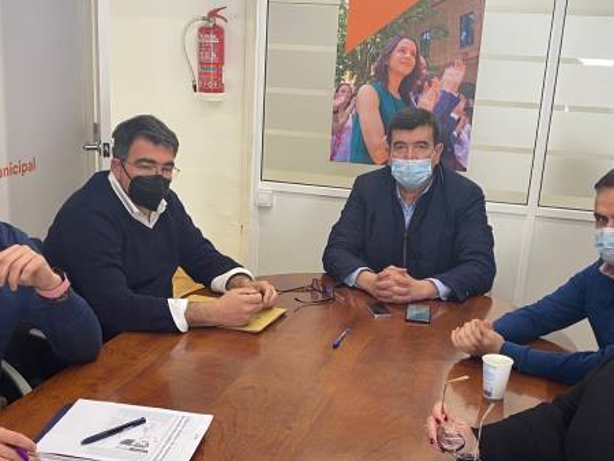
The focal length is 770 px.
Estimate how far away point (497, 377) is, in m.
1.822
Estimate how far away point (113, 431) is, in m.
1.496
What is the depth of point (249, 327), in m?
2.277
